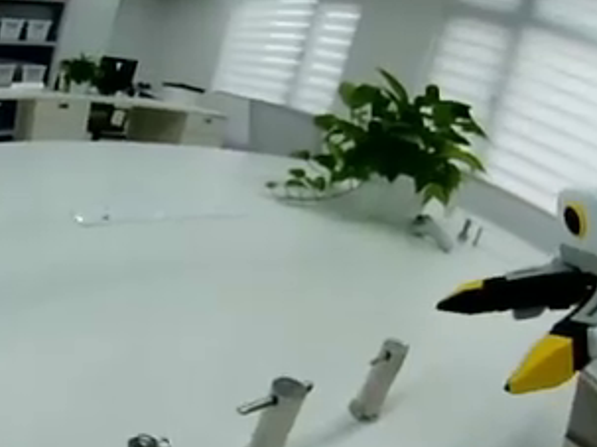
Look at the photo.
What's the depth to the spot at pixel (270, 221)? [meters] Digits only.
0.716
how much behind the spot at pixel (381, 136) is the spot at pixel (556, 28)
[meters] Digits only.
1.111
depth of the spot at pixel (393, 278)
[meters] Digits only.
0.630
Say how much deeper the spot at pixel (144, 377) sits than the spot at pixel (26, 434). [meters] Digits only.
0.084
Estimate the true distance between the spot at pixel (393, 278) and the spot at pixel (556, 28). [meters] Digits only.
2.462
